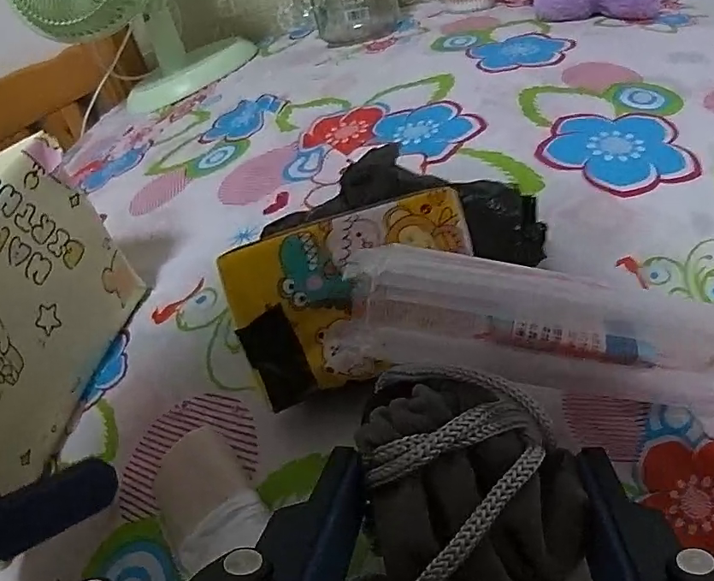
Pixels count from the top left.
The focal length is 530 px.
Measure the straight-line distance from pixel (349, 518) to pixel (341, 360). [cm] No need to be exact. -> 6cm
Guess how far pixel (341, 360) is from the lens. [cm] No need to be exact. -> 15cm
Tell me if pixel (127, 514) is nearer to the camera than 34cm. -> yes
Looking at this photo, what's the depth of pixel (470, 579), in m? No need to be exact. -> 0.09m
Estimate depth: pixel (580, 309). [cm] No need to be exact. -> 11cm
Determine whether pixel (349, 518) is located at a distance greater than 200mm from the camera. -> no
